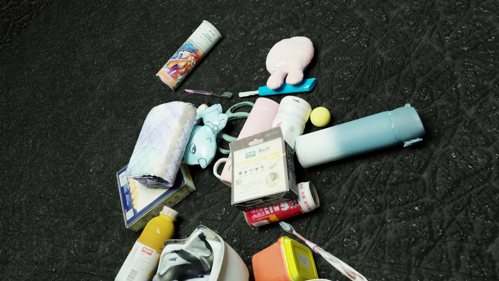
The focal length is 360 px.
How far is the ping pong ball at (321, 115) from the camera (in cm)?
72.2
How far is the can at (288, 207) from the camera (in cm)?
66.1
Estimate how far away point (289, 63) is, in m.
0.807
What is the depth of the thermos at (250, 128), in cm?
76.5
